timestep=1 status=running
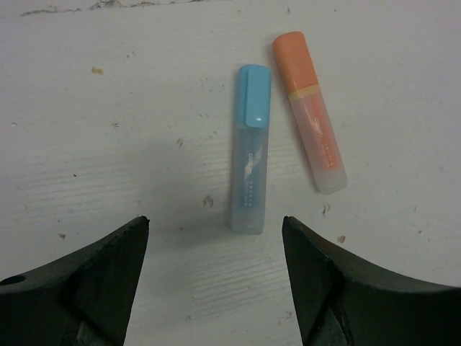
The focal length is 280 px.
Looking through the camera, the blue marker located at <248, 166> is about 0.191 m away.
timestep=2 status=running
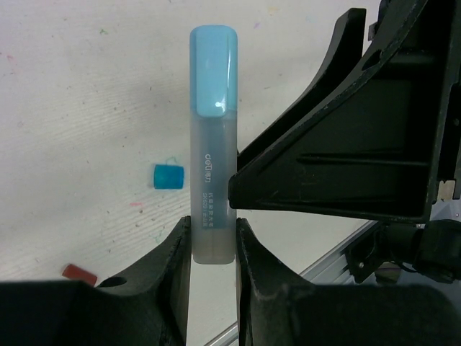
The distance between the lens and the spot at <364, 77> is 0.109 m.
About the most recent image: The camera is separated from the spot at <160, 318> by 0.065 m.
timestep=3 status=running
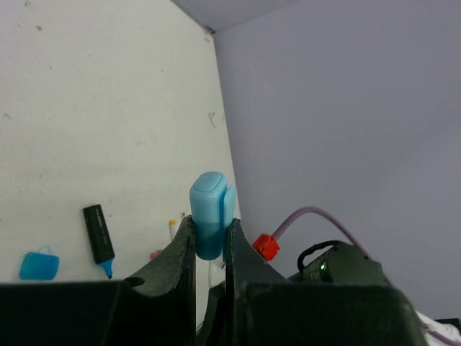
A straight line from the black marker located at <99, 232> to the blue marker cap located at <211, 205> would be 0.288 m long.
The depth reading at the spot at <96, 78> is 0.407 m.
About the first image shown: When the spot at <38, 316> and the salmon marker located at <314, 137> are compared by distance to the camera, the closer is the spot at <38, 316>.
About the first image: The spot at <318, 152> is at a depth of 0.200 m.
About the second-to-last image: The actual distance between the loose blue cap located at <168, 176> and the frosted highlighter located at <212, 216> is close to 0.183 m.
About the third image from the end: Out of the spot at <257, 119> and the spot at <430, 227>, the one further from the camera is the spot at <430, 227>.
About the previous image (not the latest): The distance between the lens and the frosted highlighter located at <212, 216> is 0.138 m.
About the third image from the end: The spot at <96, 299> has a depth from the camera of 0.088 m.
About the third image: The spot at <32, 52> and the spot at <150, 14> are 0.300 m apart.
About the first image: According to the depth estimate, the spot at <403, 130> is 0.228 m from the camera.
